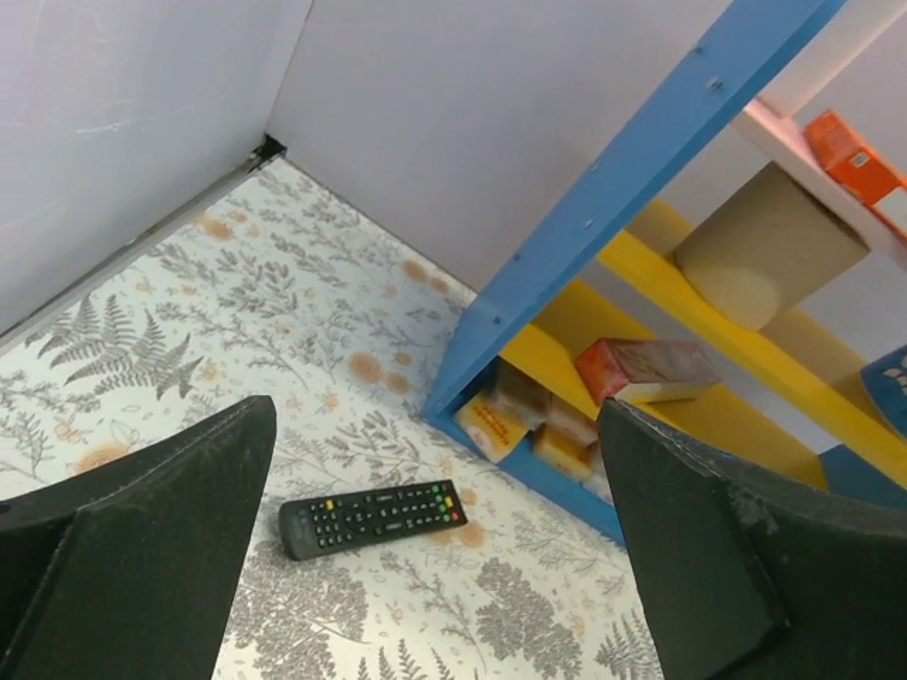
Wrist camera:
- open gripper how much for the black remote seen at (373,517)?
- 0.045 m
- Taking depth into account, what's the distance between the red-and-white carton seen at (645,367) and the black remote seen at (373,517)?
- 0.298 m
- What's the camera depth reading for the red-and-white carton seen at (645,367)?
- 0.548 m
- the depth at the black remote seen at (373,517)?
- 0.476 m
